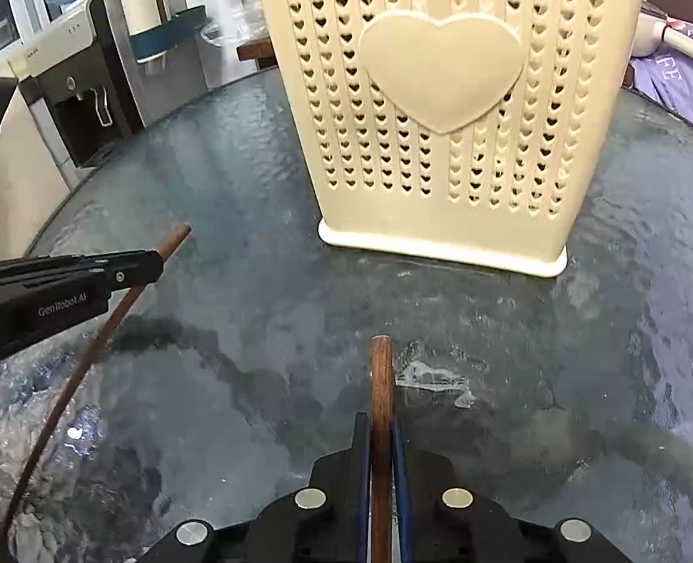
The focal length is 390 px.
**Question:** Between the spot at (596, 81) and the spot at (261, 535), what's the distance? [m] Roughly is fine.
**Answer:** 0.16

**Question:** Locate the cream perforated utensil holder with one point.
**Answer:** (448, 108)

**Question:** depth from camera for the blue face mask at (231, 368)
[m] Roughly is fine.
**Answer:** can't see any blue face mask

**Question:** Tell me the distance between the spot at (192, 74) and the spot at (394, 108). [m] Roughly is fine.
**Answer:** 0.90

